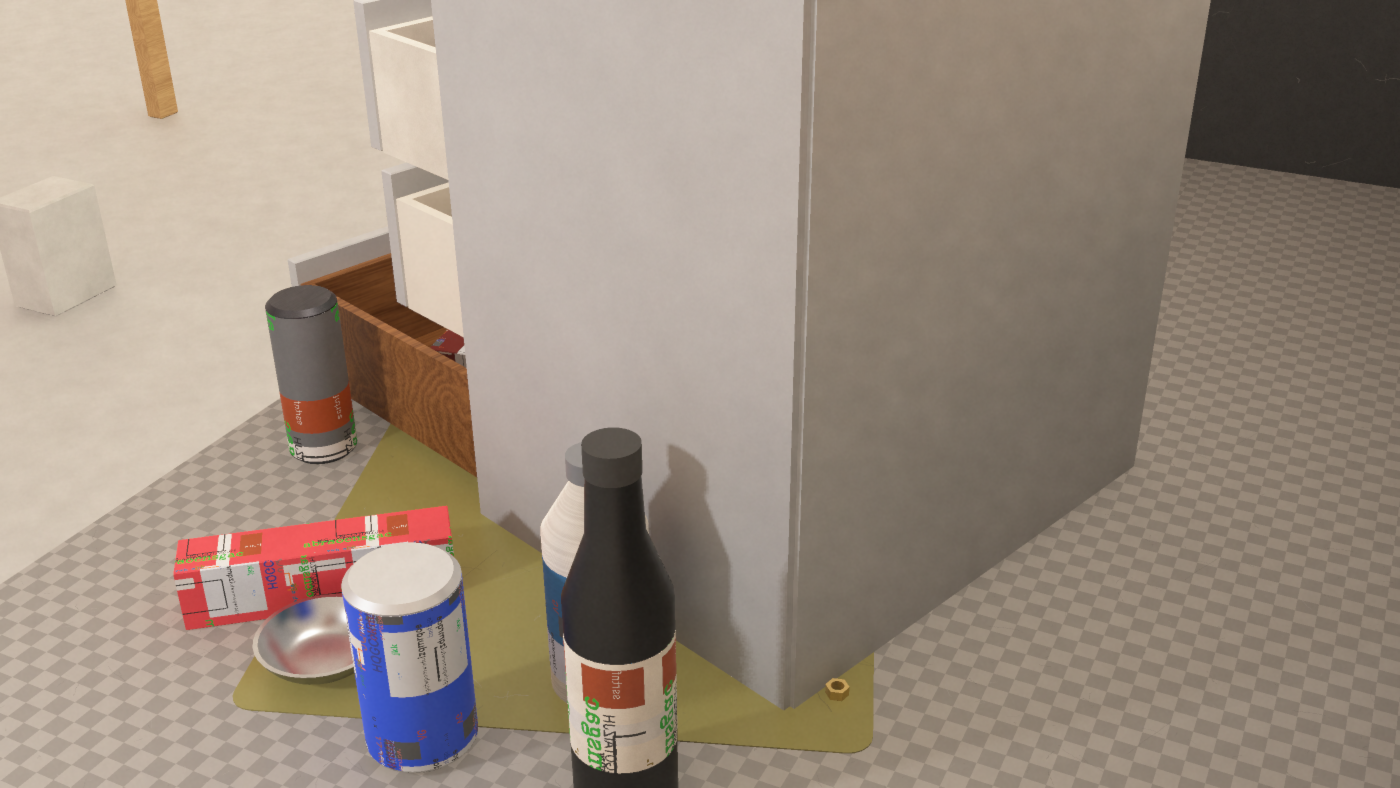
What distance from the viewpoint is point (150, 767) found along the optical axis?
0.847 meters

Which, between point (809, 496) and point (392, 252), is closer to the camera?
point (809, 496)

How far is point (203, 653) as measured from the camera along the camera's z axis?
3.075ft

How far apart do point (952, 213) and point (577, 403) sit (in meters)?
0.270

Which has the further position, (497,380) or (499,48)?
(497,380)

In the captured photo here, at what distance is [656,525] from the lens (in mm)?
914

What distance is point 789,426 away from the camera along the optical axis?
2.584 feet

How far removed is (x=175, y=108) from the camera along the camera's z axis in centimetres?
389.8

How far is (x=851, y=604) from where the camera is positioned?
891mm

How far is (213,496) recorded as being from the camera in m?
1.099

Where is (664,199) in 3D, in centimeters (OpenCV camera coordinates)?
(-2.0, -10.7, 79.6)

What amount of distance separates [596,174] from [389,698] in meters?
0.318

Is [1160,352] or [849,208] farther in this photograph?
[1160,352]

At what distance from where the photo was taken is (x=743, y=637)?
0.888 meters

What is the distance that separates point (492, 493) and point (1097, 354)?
44.2cm

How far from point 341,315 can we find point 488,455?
21.6 cm

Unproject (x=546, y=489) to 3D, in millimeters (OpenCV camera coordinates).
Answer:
(-105, 66, 995)
